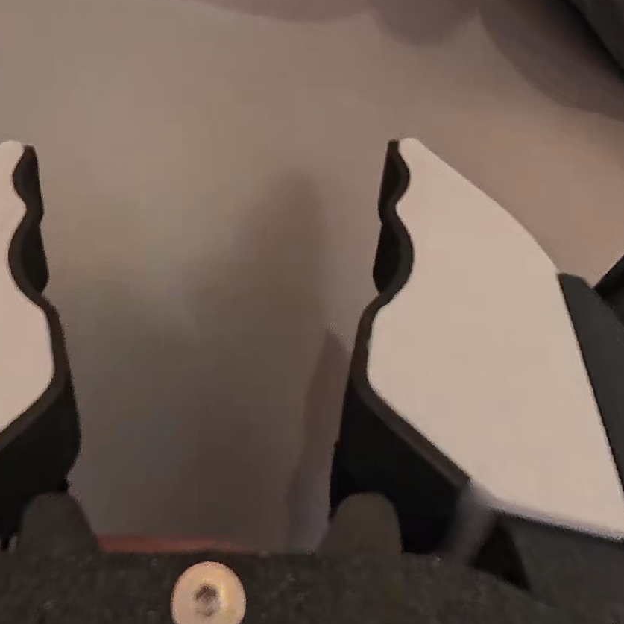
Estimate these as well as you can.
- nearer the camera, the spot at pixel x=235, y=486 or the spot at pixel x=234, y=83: The spot at pixel x=235, y=486
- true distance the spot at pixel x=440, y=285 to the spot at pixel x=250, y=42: 6.2 inches
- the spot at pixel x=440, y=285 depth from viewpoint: 3.6 inches
